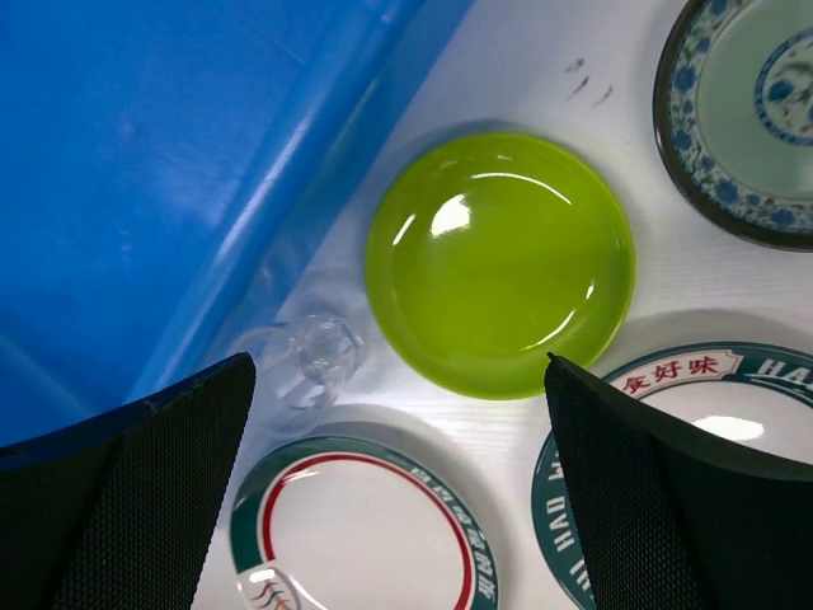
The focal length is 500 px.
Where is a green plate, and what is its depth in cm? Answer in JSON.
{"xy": [501, 253], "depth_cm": 28.8}
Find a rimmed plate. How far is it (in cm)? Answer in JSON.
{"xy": [343, 524], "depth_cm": 35.6}
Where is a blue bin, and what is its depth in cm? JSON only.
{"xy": [191, 140], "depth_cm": 32.5}
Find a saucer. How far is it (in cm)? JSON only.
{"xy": [746, 393], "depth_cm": 26.4}
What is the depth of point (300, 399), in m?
0.346
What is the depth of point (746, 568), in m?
0.061
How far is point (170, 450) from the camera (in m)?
0.100
